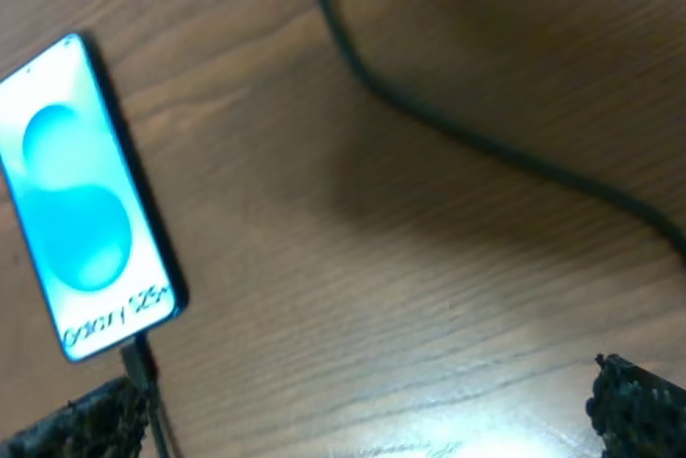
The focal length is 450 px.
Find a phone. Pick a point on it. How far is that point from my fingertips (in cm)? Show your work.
Where the fingertips would meet: pixel (355, 413), depth: about 9.5 cm
Phone: pixel (108, 278), depth: about 21.9 cm
Ahead = object depth - fingertip depth = 21.9 - 9.5 = 12.4 cm
Right of the fingertips: about -12.1 cm
Down from the fingertips: about -2.0 cm
Total distance = sqrt(ahead^2 + right^2 + down^2) = sqrt(12.4^2 + (-12.1)^2 + (-2.0)^2) = 17.4 cm
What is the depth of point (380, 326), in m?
0.195
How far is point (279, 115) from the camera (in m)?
0.209
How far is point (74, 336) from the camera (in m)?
0.223
